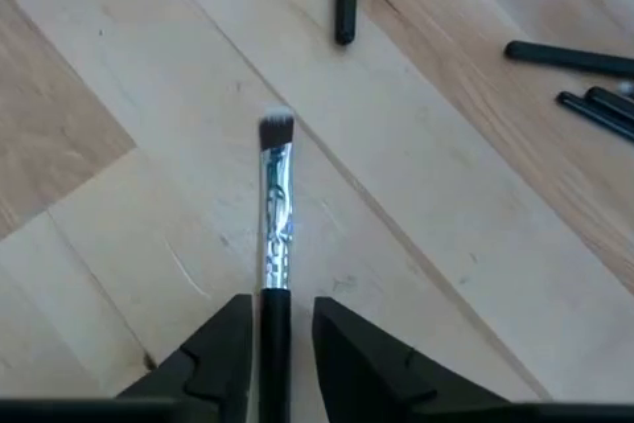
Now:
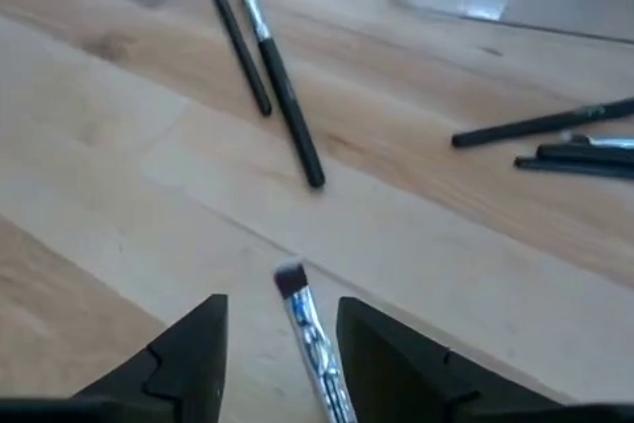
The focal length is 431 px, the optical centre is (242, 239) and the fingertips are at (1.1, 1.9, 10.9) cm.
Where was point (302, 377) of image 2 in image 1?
[252, 233]
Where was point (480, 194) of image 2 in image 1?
[507, 117]
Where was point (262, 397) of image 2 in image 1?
[207, 241]
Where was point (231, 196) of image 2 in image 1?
[245, 19]
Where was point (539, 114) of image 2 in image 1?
[608, 52]
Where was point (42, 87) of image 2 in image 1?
out of view
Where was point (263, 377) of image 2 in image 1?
[214, 222]
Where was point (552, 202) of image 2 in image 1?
[574, 152]
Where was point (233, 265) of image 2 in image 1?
[220, 96]
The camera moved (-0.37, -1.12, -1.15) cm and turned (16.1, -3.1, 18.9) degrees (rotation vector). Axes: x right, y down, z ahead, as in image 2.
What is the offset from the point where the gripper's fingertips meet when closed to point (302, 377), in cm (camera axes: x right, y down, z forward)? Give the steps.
In image 1: (252, 233)
Lens distortion: small
Corrected for the turn = (252, 233) rotated by (-16.1, 3.1, -18.9) degrees = (294, 348)
Parallax in y = 348 - 377 = -29 px
Pixels from centre = 348 - 239 = 109 px
Depth = (focal length × move down - pixels from centre × move ahead) / parallax = (431 × (-1.12) - 109 × (-1.15)) / (-29) = (-482.72 - (-125.35)) / (-29) = -357.37 / (-29) = 12.3 cm
Right of the camera = (x - centre x) × depth / focal length = (302 - 242) × 12.3 / 431 = 1.7 cm
Down from the camera = (y - centre y) × depth / focal length = (377 - 239) × 12.3 / 431 = 3.9 cm
From the fingertips = (right, down, depth) - fingertips = (1.7, 3.9, 12.3) - (1.1, 1.9, 10.9) = (0.6, 2.0, 1.4) cm
Between the fingers? no
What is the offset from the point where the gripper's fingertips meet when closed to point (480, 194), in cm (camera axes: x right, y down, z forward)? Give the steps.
In image 1: (507, 117)
Lens distortion: small
Corrected for the turn = (507, 117) rotated by (-16.1, 3.1, -18.9) degrees = (488, 158)
Parallax in y = 158 - 194 = -36 px
Pixels from centre = 158 - 239 = -81 px
Depth = (focal length × move down - pixels from centre × move ahead) / parallax = (431 × (-1.12) - (-81) × (-1.15)) / (-36) = (-482.72 - 93.15) / (-36) = -575.87 / (-36) = 16.0 cm
Right of the camera = (x - centre x) × depth / focal length = (480 - 242) × 16.0 / 431 = 8.8 cm
Down from the camera = (y - centre y) × depth / focal length = (194 - 239) × 16.0 / 431 = -1.7 cm
From the fingertips = (right, down, depth) - fingertips = (8.8, -1.7, 16.0) - (1.1, 1.9, 10.9) = (7.7, -3.6, 5.1) cm
Between the fingers? no
